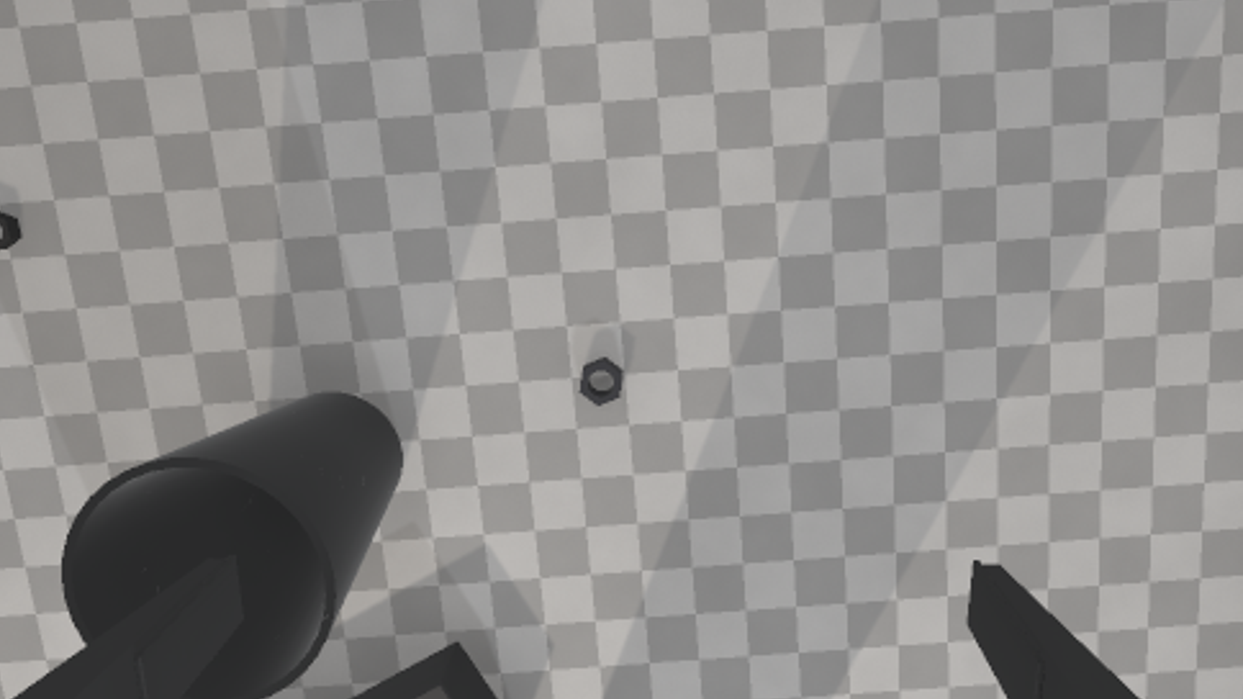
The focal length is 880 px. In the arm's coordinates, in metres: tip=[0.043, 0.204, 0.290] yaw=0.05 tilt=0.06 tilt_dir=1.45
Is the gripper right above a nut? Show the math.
Nut: pixel (602, 394)
Where the gripper would land: (642, 310)
Offset right in the picture ≈ -0.016 m
Offset up in the picture ≈ -0.033 m
Picture right, in the arm's axes = (cos(yaw), sin(yaw)) = (cos(0.05), sin(0.05)) = (0.999, 0.050)
Picture up, in the arm's axes = (-sin(yaw), cos(yaw)) = (-0.050, 0.999)
Move = offset right * picture right + offset up * picture up = -0.016 * (0.999, 0.050) + (-0.033) * (-0.050, 0.999) = (-0.014, -0.034) m
Goal = tip + move = (0.043, 0.204) + (-0.014, -0.034) = (0.029, 0.170) m
Length of the move = sqrt((-0.014)^2 + (-0.034)^2) = 0.037 m
Lined up (within 0.02 m)? 0.037 >= 0.02, so no
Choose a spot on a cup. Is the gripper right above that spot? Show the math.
Cup: pixel (222, 515)
Where the gripper would land: (642, 310)
Offset right in the picture ≈ -0.154 m
Offset up in the picture ≈ -0.069 m
Picture right, in the arm's axes = (cos(yaw), sin(yaw)) = (cos(0.05), sin(0.05)) = (0.999, 0.050)
Picture up, in the arm's axes = (-sin(yaw), cos(yaw)) = (-0.050, 0.999)
Move = offset right * picture right + offset up * picture up = -0.154 * (0.999, 0.050) + (-0.069) * (-0.050, 0.999) = (-0.150, -0.077) m
Goal = tip + move = (0.043, 0.204) + (-0.150, -0.077) = (-0.107, 0.127) m
Length of the move = sqrt((-0.150)^2 + (-0.077)^2) = 0.169 m
Lined up (within 0.02 m)? 0.169 >= 0.02, so no
